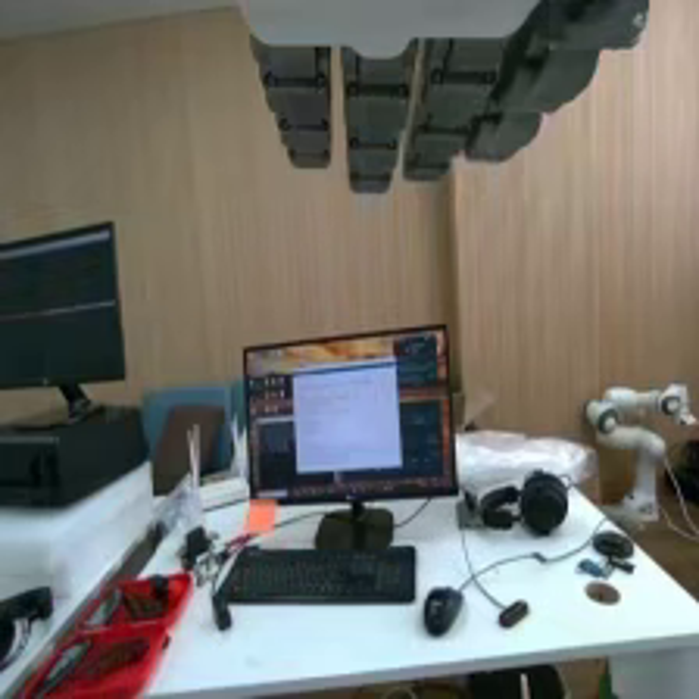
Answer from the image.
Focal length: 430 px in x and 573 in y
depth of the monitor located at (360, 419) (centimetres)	108.6
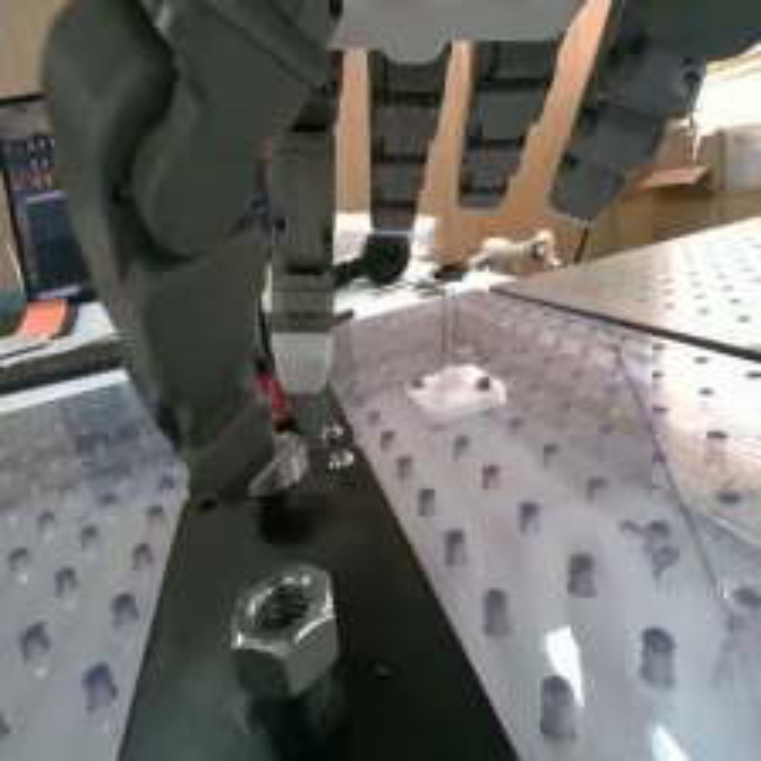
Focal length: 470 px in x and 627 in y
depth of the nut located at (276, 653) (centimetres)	7.9
